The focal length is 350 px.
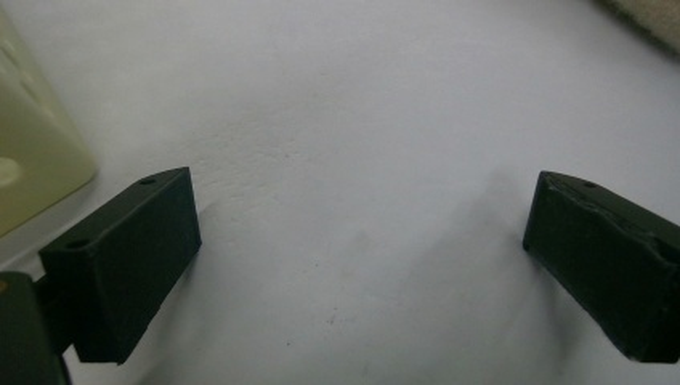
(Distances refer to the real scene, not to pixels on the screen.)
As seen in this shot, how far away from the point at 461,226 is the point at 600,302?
3.9cm

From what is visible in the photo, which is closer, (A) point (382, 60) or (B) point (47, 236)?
(B) point (47, 236)

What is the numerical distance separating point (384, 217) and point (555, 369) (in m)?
0.057

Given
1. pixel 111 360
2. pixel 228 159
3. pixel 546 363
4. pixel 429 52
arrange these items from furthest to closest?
1. pixel 429 52
2. pixel 228 159
3. pixel 546 363
4. pixel 111 360

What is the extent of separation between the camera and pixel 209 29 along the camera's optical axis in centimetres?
13.1

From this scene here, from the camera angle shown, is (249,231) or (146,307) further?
(249,231)

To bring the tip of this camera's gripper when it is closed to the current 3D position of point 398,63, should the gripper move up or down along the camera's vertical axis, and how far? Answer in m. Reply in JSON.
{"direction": "up", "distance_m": 0.049}

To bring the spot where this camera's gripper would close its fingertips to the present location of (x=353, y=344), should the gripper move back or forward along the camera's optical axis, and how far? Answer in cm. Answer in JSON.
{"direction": "back", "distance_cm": 2.5}

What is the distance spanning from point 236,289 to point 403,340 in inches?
1.78

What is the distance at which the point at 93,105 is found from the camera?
116 mm

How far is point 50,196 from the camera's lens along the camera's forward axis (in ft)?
0.310

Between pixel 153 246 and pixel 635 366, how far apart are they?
116 mm

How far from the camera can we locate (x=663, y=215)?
104 mm

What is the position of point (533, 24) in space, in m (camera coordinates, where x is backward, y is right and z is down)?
(-0.137, 0.076, -0.067)

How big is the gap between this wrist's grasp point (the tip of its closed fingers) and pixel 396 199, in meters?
0.011

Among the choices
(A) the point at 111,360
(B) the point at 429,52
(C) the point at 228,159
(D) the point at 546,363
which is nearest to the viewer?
(A) the point at 111,360

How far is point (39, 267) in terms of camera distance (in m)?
0.094

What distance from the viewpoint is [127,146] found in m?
0.109

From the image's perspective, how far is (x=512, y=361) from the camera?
86mm

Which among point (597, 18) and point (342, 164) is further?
point (597, 18)

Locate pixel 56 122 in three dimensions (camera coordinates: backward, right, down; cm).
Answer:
(-8.9, -7.3, -1.8)

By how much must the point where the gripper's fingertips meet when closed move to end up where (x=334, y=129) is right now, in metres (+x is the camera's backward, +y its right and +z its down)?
(-0.002, -0.012, -0.023)

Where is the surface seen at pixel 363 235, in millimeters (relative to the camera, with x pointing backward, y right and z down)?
(-99, 7, 12)

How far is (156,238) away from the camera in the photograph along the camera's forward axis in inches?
2.79

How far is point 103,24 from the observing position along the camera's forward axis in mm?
130

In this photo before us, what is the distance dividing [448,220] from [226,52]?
0.318 ft
